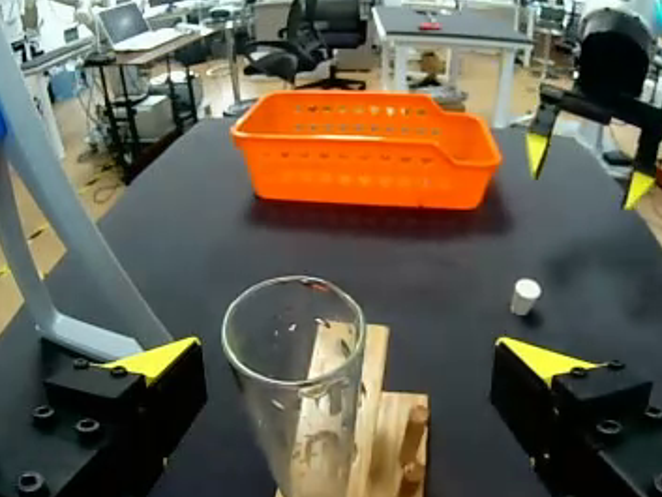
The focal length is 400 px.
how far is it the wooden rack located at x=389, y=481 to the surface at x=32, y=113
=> About 28.4 cm.
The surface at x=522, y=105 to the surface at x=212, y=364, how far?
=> About 332.0 cm.
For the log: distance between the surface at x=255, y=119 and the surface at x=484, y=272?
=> About 32.2 cm.
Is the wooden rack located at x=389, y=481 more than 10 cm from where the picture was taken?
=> Yes.
